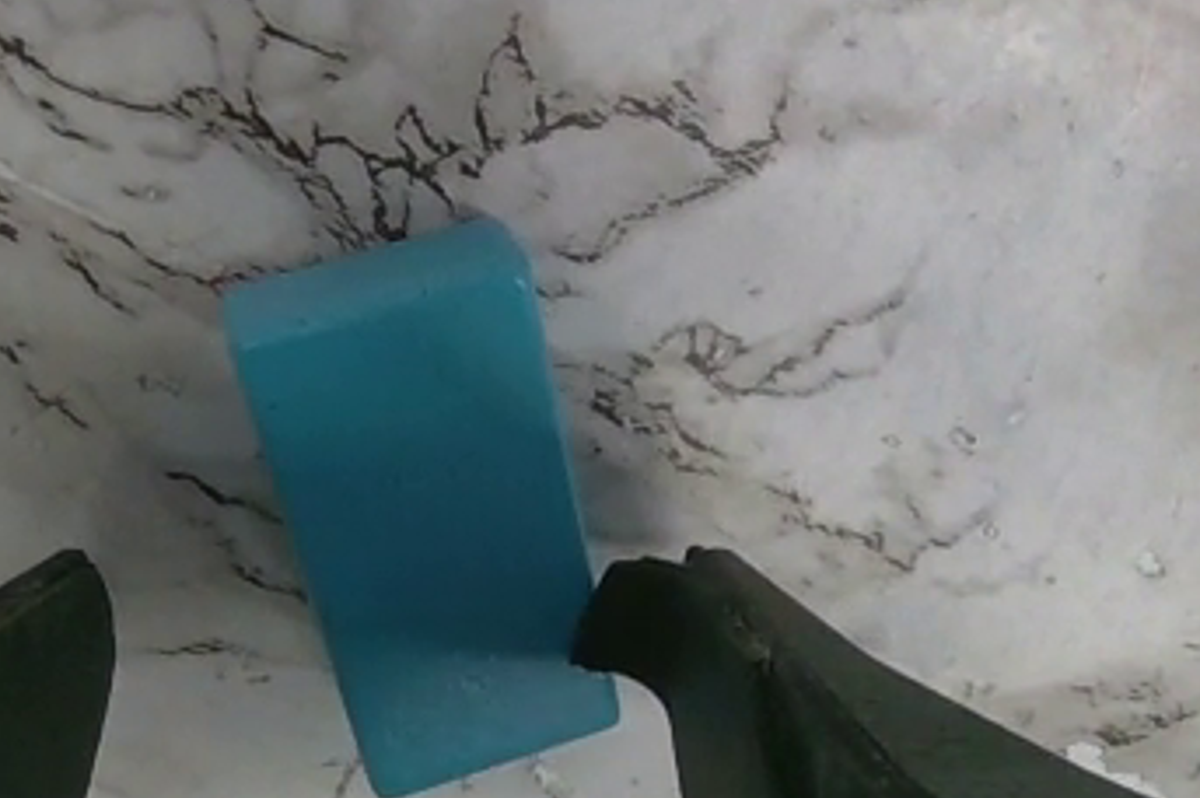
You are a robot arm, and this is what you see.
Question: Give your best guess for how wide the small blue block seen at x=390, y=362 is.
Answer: About 2.8 cm

